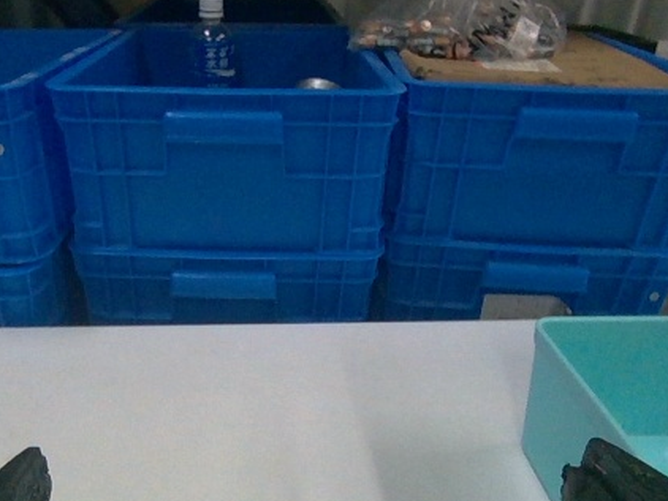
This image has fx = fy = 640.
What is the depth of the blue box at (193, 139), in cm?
57.9
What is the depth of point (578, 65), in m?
0.75
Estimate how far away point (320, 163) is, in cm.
58.7
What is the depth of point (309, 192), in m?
0.60
